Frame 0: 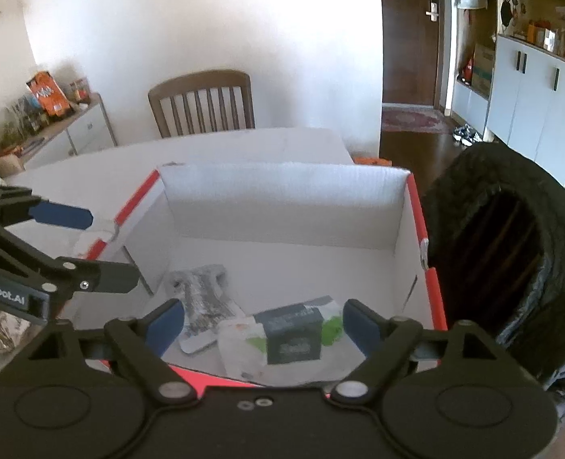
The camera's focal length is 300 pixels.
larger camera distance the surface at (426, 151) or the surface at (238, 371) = the surface at (426, 151)
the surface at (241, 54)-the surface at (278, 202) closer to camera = the surface at (278, 202)
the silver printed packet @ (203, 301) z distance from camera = 289 millimeters
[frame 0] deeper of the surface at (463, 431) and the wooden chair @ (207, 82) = the wooden chair @ (207, 82)
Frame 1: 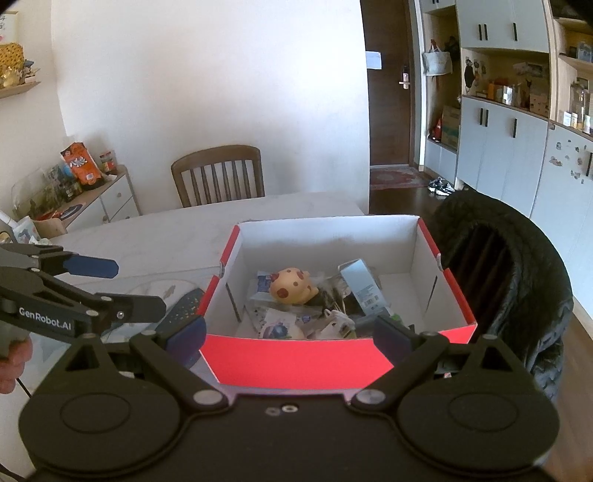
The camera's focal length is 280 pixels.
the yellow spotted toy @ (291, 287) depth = 321 millimeters
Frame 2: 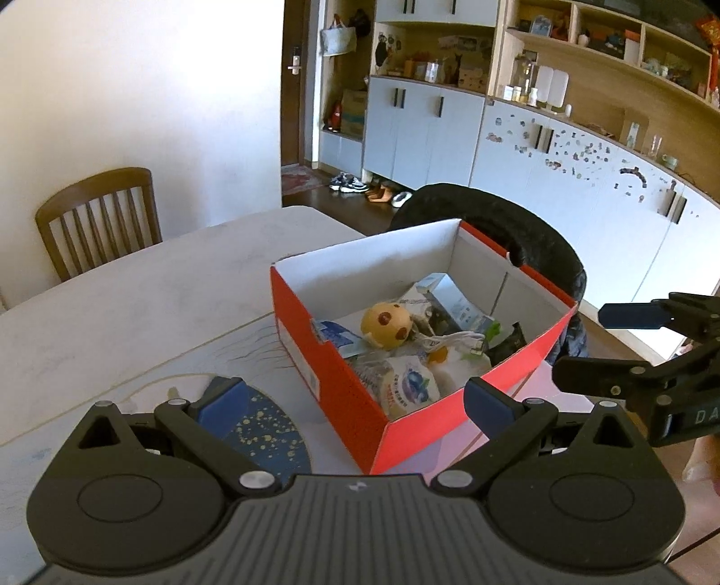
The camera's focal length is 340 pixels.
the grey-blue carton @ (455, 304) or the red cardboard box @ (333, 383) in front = the red cardboard box
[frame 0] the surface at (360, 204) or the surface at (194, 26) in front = the surface at (360, 204)
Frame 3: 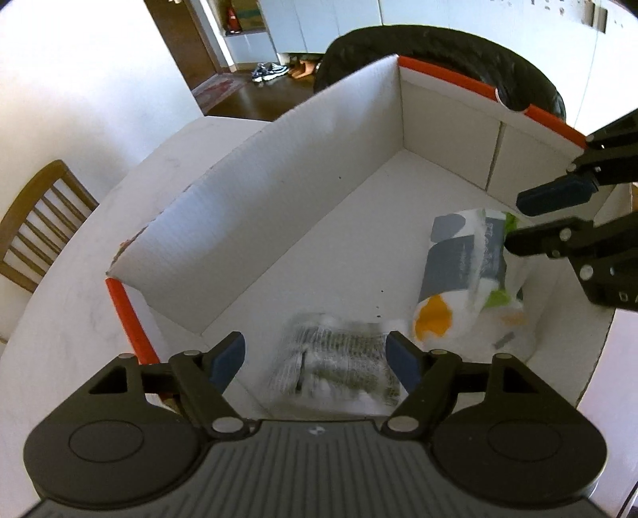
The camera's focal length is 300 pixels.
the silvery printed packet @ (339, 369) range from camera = 186 millimeters
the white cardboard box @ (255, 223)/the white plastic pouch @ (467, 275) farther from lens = the white cardboard box
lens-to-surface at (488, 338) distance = 154 millimeters
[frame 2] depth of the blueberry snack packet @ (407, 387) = 303 millimeters
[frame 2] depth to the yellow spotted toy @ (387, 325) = 314 millimeters
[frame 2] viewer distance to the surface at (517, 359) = 283 millimeters
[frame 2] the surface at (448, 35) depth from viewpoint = 1844 millimeters
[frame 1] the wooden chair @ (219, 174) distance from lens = 1342 millimeters
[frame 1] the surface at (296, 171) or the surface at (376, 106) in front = the surface at (296, 171)
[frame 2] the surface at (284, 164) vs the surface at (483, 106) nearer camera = the surface at (483, 106)
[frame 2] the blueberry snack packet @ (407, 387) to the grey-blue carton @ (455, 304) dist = 128 millimeters
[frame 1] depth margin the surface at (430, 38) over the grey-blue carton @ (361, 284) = 1603 millimeters
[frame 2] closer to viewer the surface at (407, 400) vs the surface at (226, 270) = the surface at (407, 400)
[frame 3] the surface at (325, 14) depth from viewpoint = 1468 millimeters
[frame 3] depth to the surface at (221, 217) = 190 millimeters
